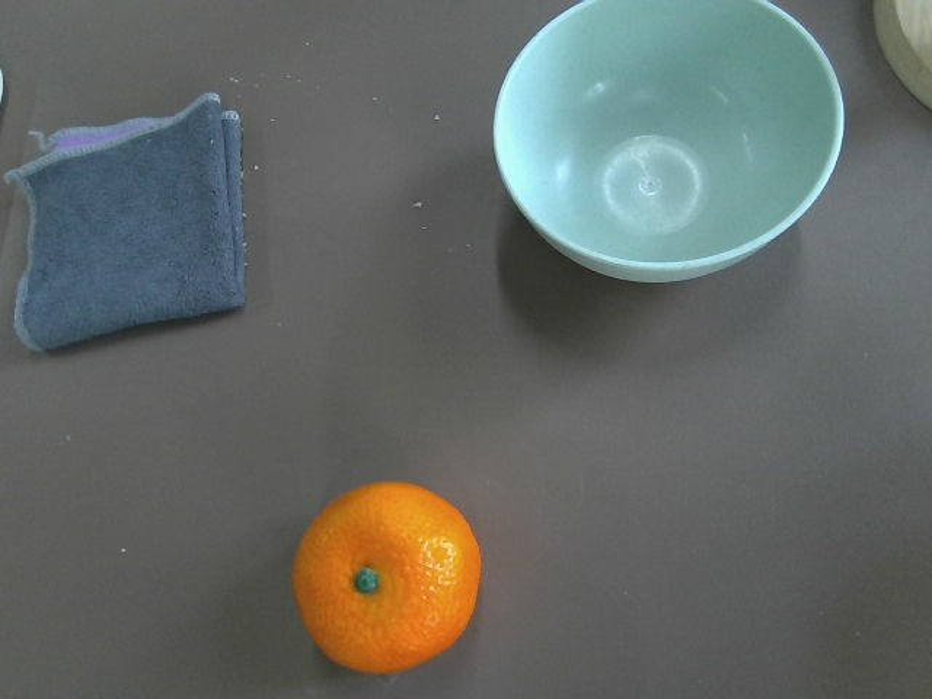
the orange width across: 0.07 m
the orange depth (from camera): 0.24 m
